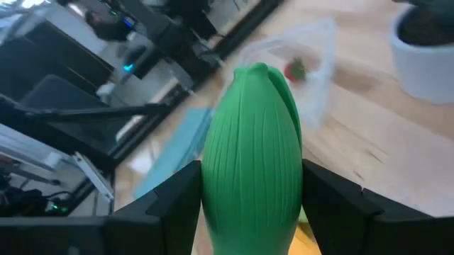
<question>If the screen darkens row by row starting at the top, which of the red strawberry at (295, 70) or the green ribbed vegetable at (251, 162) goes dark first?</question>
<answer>The red strawberry.</answer>
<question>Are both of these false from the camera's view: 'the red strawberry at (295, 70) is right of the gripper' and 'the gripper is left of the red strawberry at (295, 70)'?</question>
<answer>No.</answer>
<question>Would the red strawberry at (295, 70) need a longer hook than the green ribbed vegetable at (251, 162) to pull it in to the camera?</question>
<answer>Yes.</answer>
